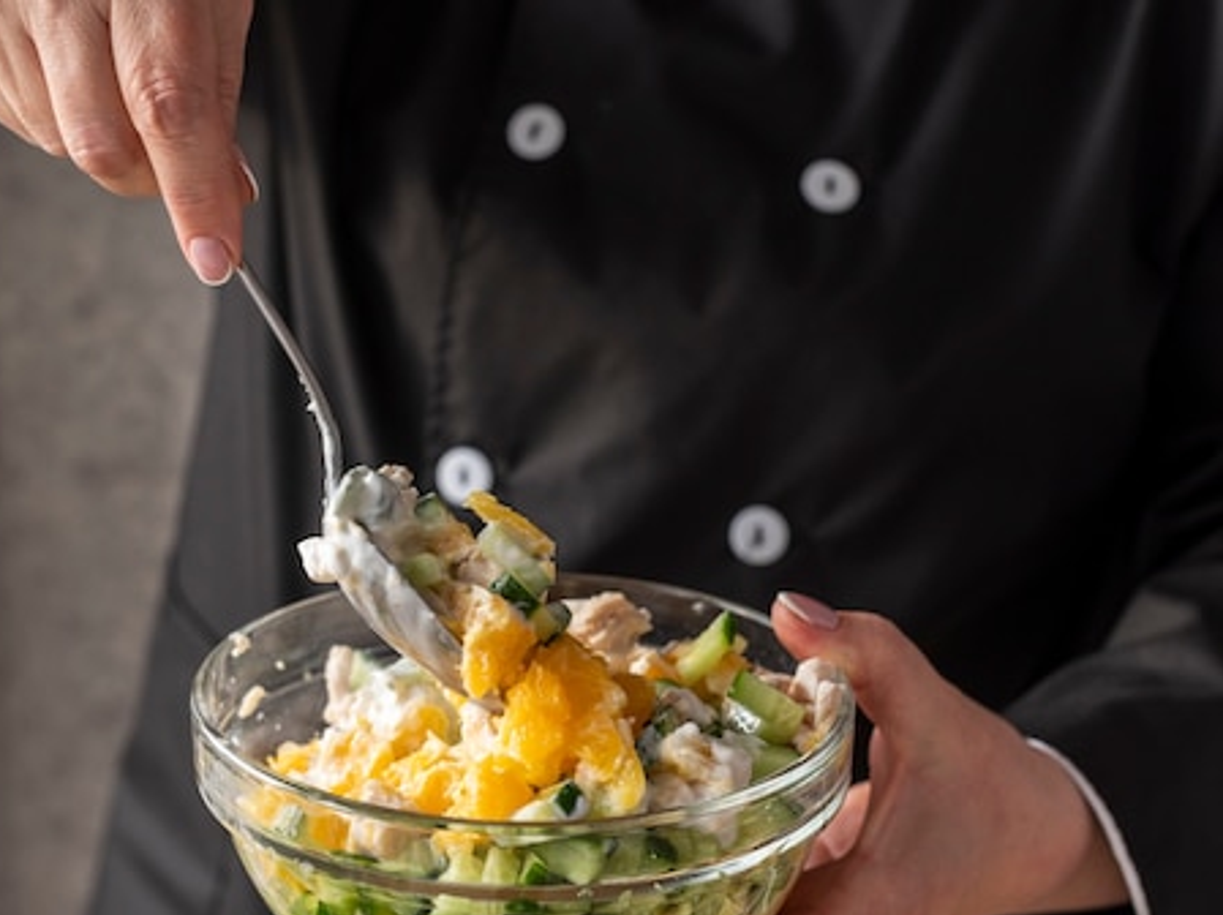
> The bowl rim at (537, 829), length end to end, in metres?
It measures roughly 0.179 metres.
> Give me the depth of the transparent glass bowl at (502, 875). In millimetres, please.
Depth: 825 millimetres.
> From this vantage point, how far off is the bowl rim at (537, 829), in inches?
The depth is 32.2 inches.
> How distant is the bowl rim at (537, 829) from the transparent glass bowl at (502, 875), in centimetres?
I'd say 1.7 centimetres.
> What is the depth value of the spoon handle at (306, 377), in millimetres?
The camera is 884 millimetres from the spoon handle at (306, 377).
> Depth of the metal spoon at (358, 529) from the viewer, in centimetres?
85.9 centimetres, roughly.
